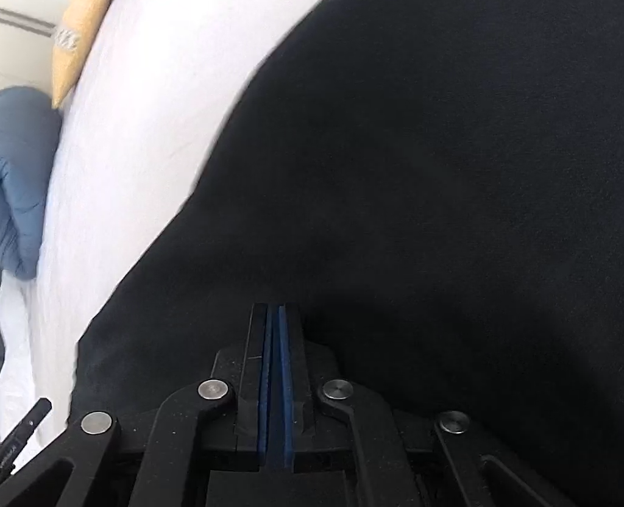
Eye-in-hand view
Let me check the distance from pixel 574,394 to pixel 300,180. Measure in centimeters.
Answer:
Roughly 11.4 cm.
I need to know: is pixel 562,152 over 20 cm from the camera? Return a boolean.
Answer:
false
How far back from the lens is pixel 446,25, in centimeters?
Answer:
Its depth is about 9.9 cm.
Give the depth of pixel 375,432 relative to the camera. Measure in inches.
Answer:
The depth is 2.8 in.
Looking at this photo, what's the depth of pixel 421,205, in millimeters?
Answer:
Estimated at 108 mm.
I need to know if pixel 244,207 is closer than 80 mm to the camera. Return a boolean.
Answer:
false
